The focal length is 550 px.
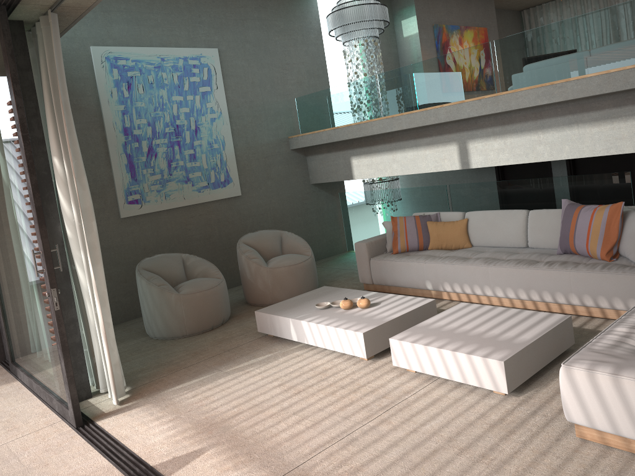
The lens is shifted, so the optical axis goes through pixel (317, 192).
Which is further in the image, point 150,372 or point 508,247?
point 508,247

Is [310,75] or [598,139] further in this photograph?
[310,75]

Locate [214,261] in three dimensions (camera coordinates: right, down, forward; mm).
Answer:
(-1388, 931, 7368)

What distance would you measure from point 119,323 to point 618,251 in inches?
210

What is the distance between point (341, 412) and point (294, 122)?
5557 mm

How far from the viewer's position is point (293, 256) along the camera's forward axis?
21.2ft

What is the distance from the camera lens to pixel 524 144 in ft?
19.1

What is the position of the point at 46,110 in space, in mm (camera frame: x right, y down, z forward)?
(-2062, -619, 4165)

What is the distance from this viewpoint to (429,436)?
3.00m

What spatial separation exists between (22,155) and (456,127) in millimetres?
4541

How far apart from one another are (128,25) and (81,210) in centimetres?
354

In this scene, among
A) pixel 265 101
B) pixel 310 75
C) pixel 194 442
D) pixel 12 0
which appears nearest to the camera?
pixel 194 442

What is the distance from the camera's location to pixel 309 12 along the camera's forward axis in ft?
28.5

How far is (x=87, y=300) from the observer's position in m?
4.28

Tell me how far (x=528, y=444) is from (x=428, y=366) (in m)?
0.95

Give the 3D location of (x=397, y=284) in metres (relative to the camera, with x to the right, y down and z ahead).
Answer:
(0.85, 0.99, 5.84)

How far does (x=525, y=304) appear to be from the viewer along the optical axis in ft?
15.7

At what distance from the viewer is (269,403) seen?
3.71 metres

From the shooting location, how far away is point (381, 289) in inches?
239

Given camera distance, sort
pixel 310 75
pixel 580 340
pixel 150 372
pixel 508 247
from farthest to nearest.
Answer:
1. pixel 310 75
2. pixel 508 247
3. pixel 150 372
4. pixel 580 340

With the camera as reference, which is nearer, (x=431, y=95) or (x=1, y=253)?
(x=1, y=253)

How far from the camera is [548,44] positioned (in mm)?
5374

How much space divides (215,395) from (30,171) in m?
2.03
